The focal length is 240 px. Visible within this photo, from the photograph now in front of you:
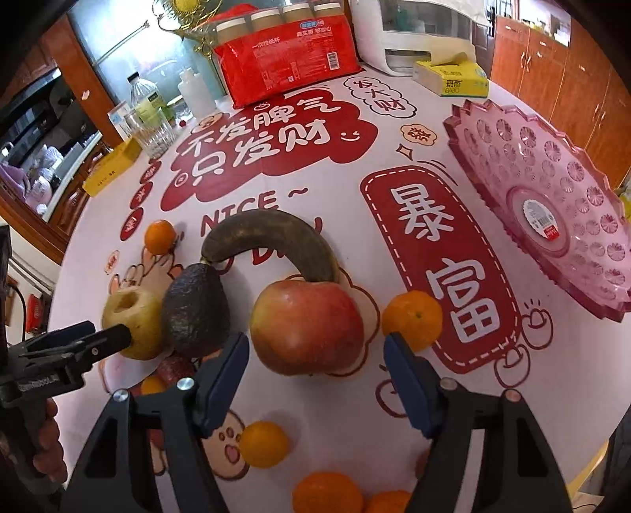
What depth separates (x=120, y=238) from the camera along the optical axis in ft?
0.922

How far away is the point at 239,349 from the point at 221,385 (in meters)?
0.024

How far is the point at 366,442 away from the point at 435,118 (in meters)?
0.407

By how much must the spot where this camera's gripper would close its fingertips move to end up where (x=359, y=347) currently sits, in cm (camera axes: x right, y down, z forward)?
(2.4, 0.7, 0.5)

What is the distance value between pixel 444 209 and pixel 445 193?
23 millimetres

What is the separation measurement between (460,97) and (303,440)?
0.563m

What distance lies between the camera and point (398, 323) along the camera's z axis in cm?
13.8

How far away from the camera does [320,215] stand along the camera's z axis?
223 mm

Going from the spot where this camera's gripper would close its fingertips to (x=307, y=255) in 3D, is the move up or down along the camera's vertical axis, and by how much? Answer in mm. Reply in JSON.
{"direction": "up", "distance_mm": 49}

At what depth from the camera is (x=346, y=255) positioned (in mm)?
199

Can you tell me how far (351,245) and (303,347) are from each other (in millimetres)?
111

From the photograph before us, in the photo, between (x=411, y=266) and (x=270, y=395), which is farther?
(x=411, y=266)

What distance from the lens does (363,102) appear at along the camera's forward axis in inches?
12.67

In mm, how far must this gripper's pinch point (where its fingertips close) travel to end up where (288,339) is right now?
18

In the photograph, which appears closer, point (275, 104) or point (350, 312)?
point (350, 312)

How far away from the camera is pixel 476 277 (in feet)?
0.555

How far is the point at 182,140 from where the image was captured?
385 mm

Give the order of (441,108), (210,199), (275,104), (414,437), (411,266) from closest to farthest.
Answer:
1. (414,437)
2. (411,266)
3. (210,199)
4. (441,108)
5. (275,104)

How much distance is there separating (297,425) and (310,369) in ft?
0.202

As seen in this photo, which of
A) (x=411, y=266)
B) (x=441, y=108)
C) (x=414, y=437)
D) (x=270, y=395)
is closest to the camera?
(x=414, y=437)

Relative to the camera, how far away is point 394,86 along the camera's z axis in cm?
34.8

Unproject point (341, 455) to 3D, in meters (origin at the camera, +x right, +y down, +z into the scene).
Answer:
(0.018, 0.127, 0.130)

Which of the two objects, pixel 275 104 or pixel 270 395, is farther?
pixel 275 104

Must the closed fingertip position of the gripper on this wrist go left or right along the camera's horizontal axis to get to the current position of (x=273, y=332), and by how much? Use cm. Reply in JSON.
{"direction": "left", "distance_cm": 2.4}

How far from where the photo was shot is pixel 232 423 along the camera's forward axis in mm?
151

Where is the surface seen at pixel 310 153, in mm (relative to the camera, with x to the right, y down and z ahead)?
(-7, -145, 272)

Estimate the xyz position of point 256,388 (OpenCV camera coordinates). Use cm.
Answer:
(-4.5, 8.8, 16.2)
